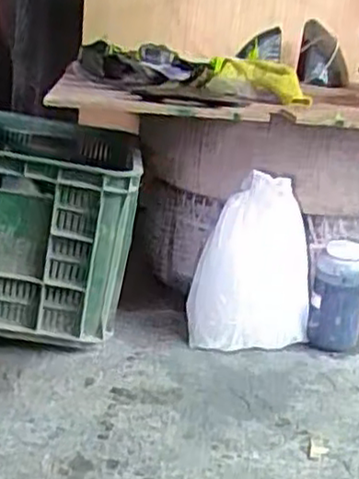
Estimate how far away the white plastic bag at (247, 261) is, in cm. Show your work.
Edges: (255, 169), (255, 348)
Physical span ~ 31.1 cm
Apparent span = 348 - 169 = 179 px
Focal length ~ 710 px
Depth = focal length * physical span / apparent span = 710 * 31.1 / 179 = 123.4 cm
